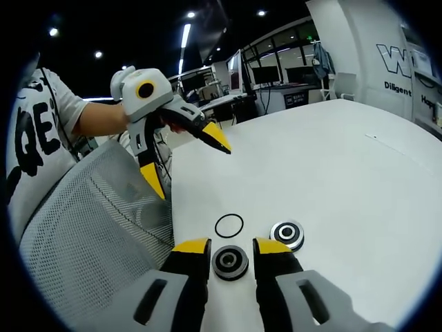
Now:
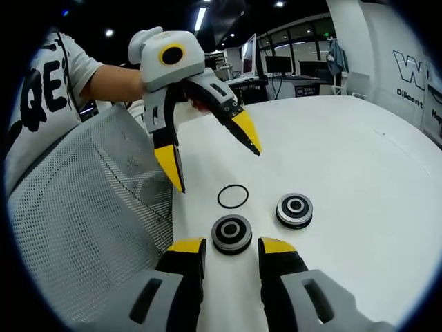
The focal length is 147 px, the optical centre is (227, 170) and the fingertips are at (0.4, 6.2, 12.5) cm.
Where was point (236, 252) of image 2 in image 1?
[235, 278]
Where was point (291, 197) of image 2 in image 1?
[282, 224]
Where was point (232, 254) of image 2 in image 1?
[232, 280]
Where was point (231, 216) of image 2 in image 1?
[228, 246]
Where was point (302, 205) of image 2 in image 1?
[293, 231]
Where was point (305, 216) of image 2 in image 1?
[297, 240]
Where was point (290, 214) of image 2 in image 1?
[282, 241]
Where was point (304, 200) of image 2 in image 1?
[295, 225]
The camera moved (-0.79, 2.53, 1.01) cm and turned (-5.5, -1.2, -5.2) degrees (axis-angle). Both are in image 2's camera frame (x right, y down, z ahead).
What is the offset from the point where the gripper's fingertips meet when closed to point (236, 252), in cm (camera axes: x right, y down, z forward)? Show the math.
Match in image 1: (235, 278)
Lens distortion: too large to triangulate
Estimated depth ≈ 13.1 cm
Right of the camera ≈ 1.0 cm
Down from the camera ≈ 8.3 cm
From the fingertips = (right, down, depth) − fingertips = (1.0, 8.3, 13.1) − (0.4, 6.2, 12.5) = (0.6, 2.1, 0.6) cm
Would the fingertips close on that exact spot? no
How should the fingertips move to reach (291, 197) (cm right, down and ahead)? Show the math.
Match in image 1: (282, 224)
Lens distortion: too large to triangulate
Estimated depth ≈ 15.8 cm
Right of the camera ≈ 7.5 cm
Down from the camera ≈ 3.2 cm
From the fingertips = (right, down, depth) − fingertips = (7.5, 3.2, 15.8) − (0.4, 6.2, 12.5) = (7.1, -3.0, 3.3) cm
Would the fingertips close on that exact spot? no
